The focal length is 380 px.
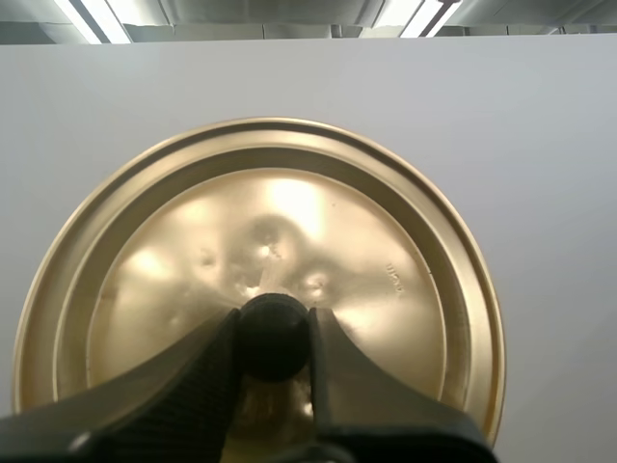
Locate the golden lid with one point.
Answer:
[318,212]

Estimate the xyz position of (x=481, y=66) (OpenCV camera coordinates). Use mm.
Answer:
(196, -194, 439)

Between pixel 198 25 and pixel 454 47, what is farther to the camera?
pixel 198 25

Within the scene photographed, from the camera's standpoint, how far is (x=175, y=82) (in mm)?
399

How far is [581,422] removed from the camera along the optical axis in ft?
1.530

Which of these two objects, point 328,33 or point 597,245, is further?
point 328,33

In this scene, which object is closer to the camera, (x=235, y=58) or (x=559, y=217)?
(x=235, y=58)

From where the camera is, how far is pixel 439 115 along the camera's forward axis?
17.03 inches

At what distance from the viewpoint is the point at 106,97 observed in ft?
1.286

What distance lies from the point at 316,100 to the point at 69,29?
3033mm

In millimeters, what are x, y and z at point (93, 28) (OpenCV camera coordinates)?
(-1321, -1207, 2214)

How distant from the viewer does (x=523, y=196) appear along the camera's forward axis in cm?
44.9

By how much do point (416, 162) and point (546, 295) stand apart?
0.231 metres

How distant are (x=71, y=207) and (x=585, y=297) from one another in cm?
60.5

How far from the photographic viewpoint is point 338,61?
0.418 m

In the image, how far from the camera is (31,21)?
2566 mm

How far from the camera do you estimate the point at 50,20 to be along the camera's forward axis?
8.346 ft

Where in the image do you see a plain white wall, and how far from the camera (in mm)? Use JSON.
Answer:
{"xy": [549, 145], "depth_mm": 452}

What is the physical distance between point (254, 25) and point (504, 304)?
2807 mm
